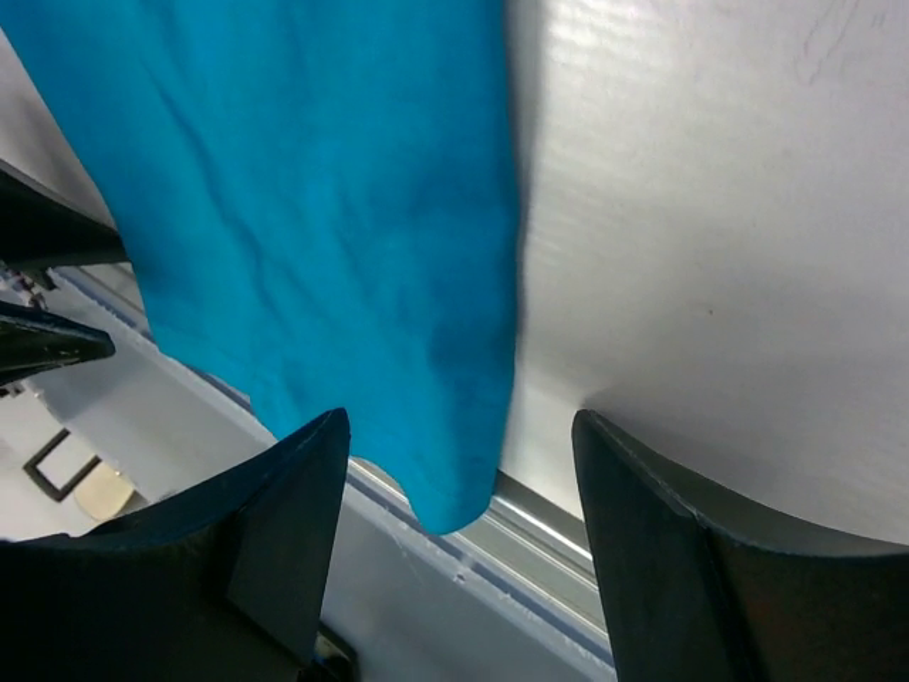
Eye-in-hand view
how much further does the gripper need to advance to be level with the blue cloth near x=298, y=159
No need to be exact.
approximately 0.05 meters
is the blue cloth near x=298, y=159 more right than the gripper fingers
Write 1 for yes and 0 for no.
0
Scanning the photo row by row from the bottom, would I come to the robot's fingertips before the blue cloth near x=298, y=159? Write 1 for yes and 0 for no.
1
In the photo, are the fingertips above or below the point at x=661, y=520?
above
